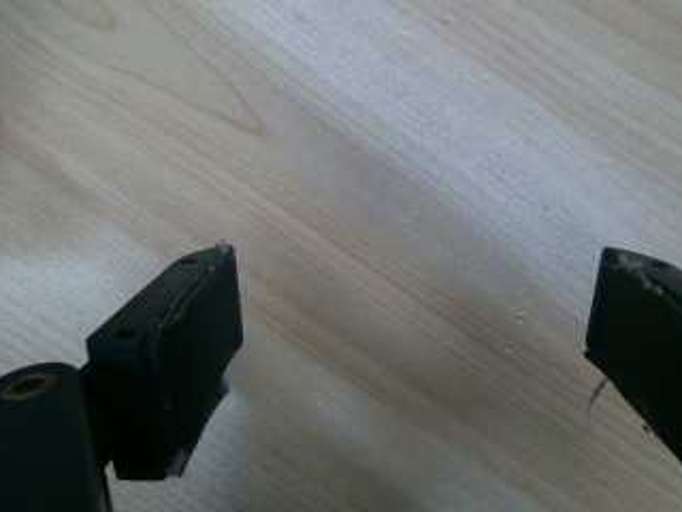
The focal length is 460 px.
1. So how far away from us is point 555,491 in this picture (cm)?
12.2 centimetres
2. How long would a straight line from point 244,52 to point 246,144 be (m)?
0.026 metres
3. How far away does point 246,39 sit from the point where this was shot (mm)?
128 millimetres
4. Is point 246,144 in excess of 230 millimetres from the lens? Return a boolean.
False
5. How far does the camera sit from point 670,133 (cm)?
12.9 centimetres
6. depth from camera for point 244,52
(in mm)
128 millimetres
